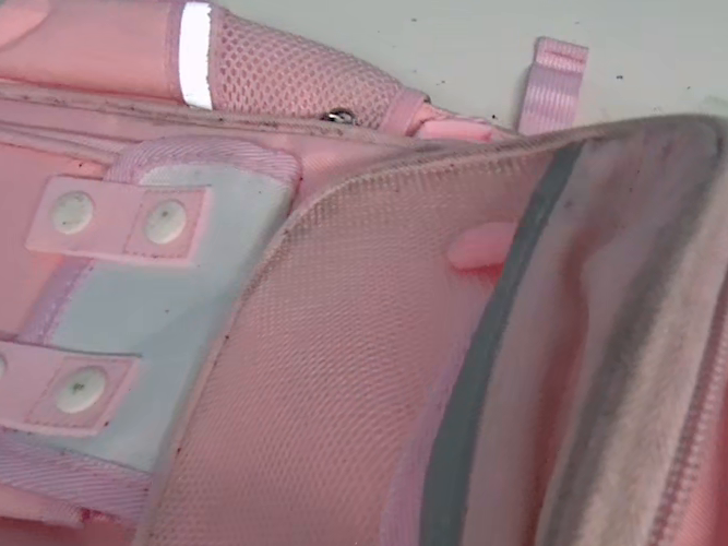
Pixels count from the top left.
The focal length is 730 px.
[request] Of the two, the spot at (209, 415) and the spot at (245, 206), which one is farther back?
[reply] the spot at (245, 206)
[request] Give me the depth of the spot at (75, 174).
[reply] 29.3 cm
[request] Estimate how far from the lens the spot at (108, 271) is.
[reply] 26.4 cm
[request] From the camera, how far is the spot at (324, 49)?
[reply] 32.6 cm
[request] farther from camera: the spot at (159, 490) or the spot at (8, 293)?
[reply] the spot at (8, 293)
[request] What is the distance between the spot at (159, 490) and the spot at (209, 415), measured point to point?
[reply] 2.4 cm
